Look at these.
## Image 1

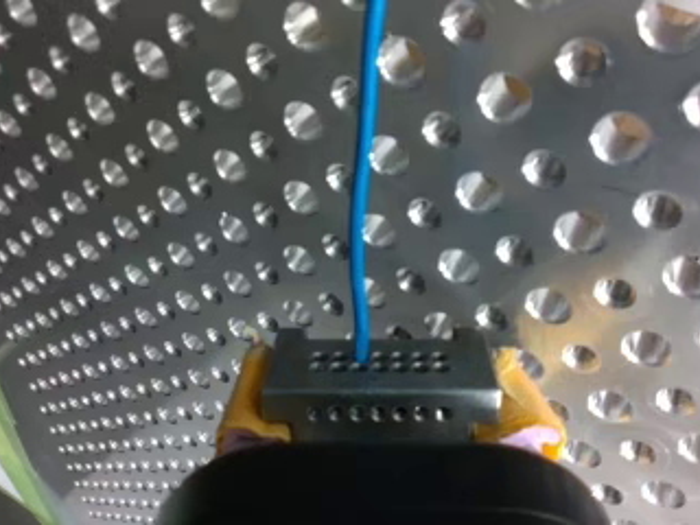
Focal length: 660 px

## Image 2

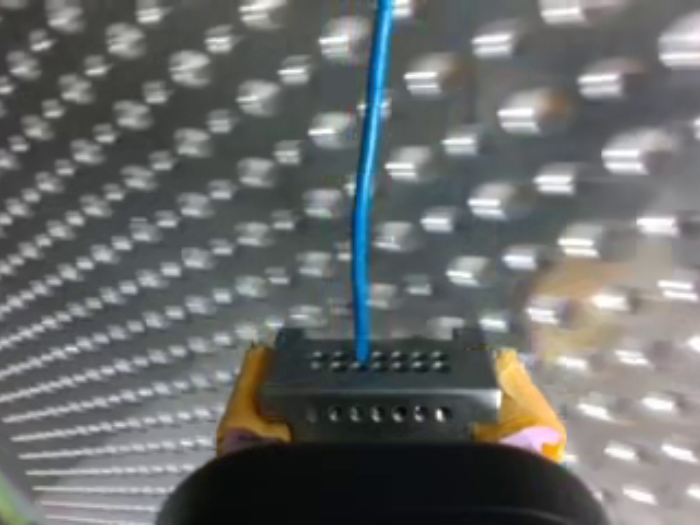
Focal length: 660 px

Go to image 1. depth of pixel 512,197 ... 123 millimetres
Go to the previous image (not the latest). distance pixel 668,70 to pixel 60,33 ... 135 millimetres
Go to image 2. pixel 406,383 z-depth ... 111 millimetres
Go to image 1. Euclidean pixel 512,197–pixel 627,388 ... 49 millimetres
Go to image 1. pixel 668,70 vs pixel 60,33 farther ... Pixel 60,33
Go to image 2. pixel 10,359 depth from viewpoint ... 328 millimetres
